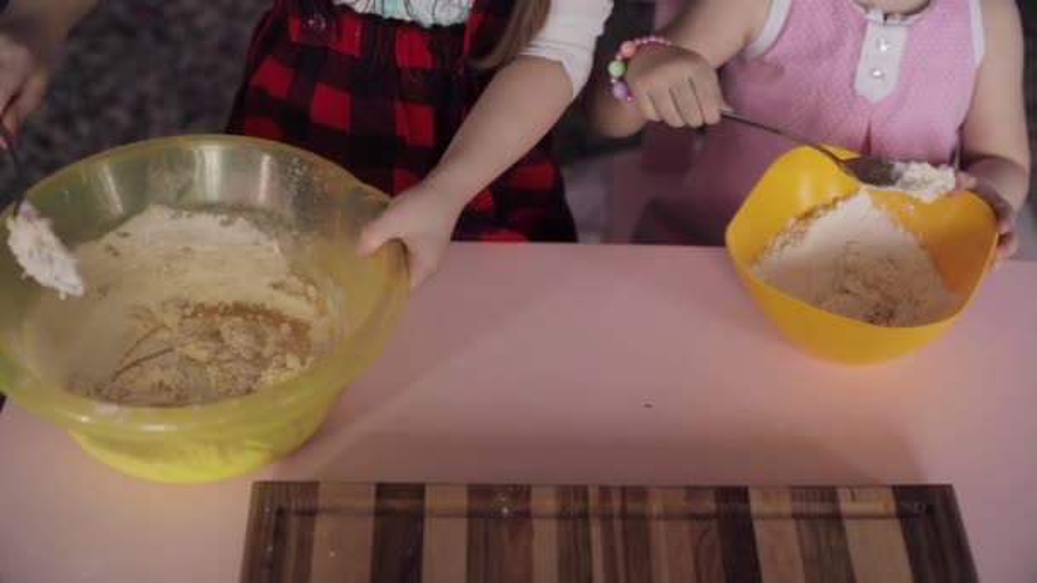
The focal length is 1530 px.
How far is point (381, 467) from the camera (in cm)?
95.0
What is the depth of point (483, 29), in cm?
116.5
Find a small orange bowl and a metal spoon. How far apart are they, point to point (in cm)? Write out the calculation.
Small orange bowl: pixel (819, 186), depth ≈ 108.9 cm
Metal spoon: pixel (848, 166), depth ≈ 106.7 cm
Difference in the image plane ≈ 2.0 cm
Depth difference = 108.9 − 106.7 = 2.2 cm
Straight-line distance = √(difference in the image plane² + depth difference²) = √(2.0² + 2.2²) = 3.0 cm
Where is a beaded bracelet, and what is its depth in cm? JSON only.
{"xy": [623, 60], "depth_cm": 114.0}
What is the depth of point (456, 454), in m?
0.96
